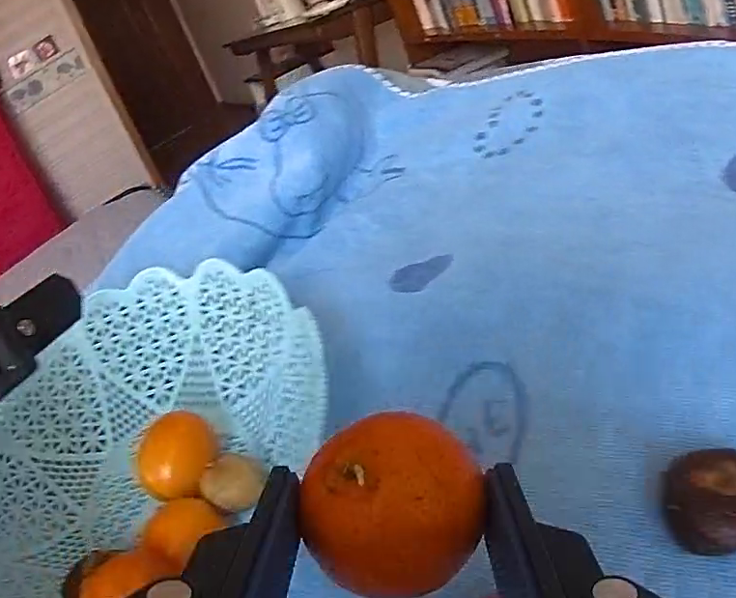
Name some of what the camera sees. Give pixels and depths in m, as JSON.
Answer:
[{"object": "dark fruit", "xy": [718, 498], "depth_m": 0.152}]

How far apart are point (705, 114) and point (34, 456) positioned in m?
0.464

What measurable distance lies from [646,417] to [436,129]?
32.0 centimetres

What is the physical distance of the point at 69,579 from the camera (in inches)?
8.57

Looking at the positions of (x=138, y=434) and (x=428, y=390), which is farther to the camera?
(x=138, y=434)

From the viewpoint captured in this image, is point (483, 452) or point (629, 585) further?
point (483, 452)

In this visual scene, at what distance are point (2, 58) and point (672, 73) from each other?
367.6 centimetres

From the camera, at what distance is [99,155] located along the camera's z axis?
130.72 inches

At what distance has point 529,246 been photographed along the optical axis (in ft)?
1.036

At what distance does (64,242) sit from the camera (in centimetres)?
213.2

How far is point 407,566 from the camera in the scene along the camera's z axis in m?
0.108

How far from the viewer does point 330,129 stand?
1.429 ft

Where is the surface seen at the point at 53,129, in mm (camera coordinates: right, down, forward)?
(-1904, -1038, 3144)

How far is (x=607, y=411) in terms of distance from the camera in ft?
0.714

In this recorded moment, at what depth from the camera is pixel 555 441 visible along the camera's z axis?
21.8 centimetres

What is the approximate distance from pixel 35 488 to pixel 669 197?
38.6cm

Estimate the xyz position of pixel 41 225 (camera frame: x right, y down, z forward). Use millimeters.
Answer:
(-1816, -424, 2936)

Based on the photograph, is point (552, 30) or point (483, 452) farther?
point (552, 30)
